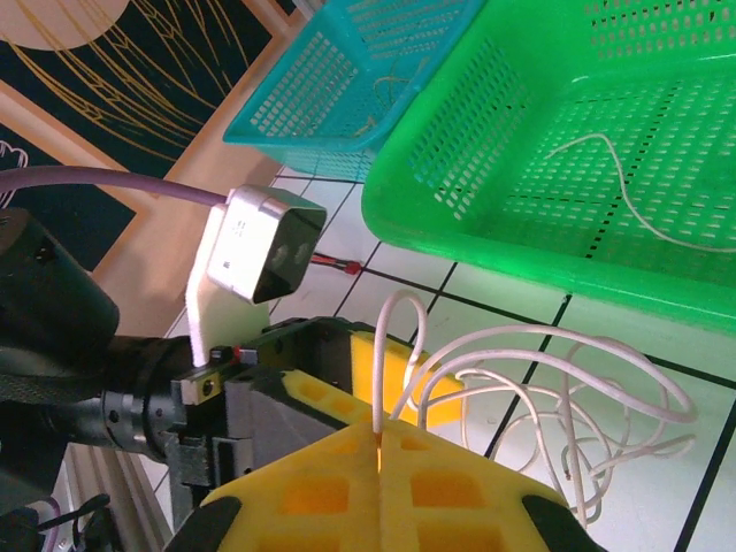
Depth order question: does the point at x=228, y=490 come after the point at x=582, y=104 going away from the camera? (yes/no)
no
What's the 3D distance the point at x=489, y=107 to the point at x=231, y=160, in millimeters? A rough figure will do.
480 mm
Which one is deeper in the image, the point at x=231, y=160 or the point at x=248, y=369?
the point at x=231, y=160
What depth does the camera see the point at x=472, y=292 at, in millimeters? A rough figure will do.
345 mm
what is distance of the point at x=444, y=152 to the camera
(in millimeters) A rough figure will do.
353 mm
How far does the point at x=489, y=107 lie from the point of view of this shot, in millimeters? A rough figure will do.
367 mm
